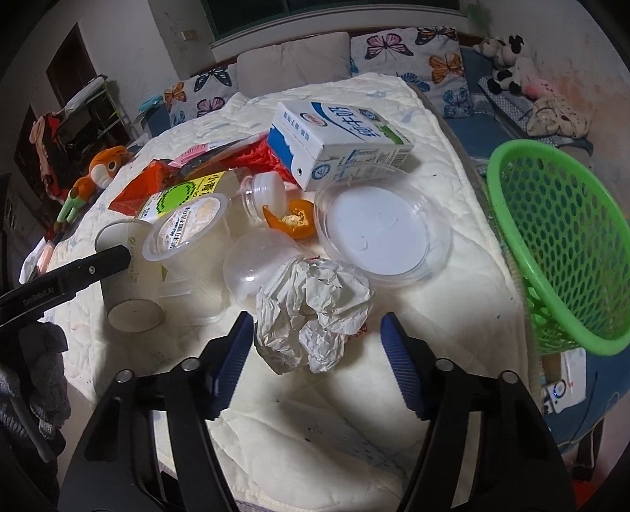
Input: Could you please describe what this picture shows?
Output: A gripper's dark jaws face a pile of used packaging, including plastic containers, a carton and crumpled paper, on a white quilted cover, with a basket to the right and patterned cushions behind.
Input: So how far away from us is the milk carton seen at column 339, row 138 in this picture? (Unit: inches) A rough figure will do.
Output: 6 in
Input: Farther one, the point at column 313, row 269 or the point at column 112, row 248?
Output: the point at column 112, row 248
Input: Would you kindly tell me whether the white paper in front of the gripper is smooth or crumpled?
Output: It is crumpled.
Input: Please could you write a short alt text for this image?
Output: Gripper reaching towards assorted household waste on a padded white surface.
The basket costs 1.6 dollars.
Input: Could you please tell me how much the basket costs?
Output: 1.6 dollars
